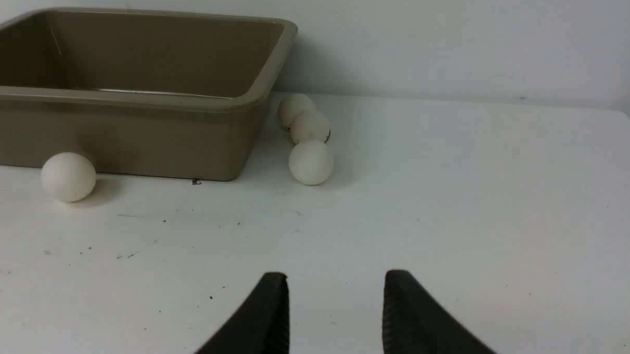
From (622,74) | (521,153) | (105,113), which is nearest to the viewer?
(105,113)

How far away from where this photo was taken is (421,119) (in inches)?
21.04

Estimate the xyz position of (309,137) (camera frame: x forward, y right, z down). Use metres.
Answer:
(0.452, -0.005, -0.038)

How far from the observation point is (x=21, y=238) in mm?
364

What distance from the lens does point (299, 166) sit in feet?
1.334

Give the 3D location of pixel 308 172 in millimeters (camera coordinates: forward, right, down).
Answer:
(405, -5, -4)

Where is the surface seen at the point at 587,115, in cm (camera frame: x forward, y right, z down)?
(54.3, 31.4, -7.1)

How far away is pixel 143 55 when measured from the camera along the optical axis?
0.556 metres

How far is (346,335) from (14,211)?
0.957ft

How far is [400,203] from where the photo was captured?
0.403 metres

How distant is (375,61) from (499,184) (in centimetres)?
22.3

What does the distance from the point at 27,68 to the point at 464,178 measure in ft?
1.557

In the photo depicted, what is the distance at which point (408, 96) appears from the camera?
1.932 feet

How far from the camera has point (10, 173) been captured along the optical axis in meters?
0.437

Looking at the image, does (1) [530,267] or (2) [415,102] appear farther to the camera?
(2) [415,102]

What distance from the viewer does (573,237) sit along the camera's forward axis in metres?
0.366

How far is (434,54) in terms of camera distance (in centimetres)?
55.3

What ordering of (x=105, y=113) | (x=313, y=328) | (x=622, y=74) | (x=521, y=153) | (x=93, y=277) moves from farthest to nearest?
(x=622, y=74) > (x=521, y=153) > (x=105, y=113) > (x=93, y=277) > (x=313, y=328)

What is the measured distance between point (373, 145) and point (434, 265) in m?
0.175

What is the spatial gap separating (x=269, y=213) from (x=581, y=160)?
31.0 cm

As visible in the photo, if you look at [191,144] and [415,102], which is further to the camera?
[415,102]

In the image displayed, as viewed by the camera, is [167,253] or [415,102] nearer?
[167,253]

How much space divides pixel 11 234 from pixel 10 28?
25.2 centimetres
